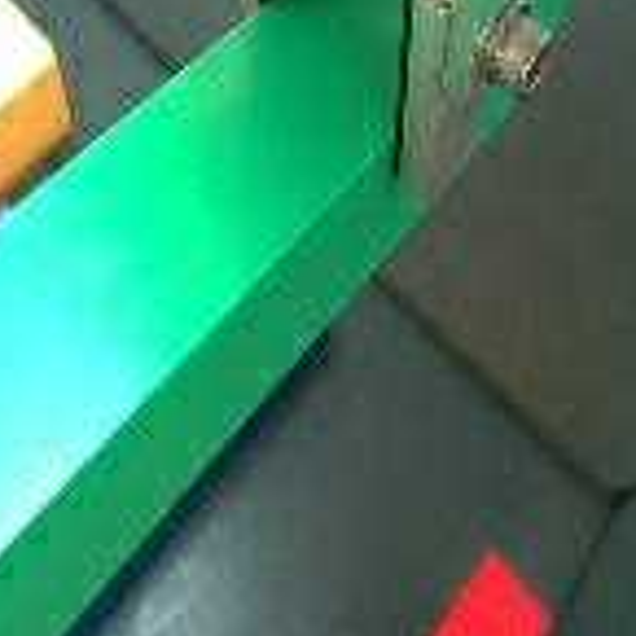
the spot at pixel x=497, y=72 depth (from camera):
116 mm
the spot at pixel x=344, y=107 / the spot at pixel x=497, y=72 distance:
36 mm
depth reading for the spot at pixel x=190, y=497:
345 mm
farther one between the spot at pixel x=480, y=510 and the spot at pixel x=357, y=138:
the spot at pixel x=480, y=510
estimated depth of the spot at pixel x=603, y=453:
362 mm
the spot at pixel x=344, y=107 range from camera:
141 mm
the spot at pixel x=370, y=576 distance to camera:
350 mm
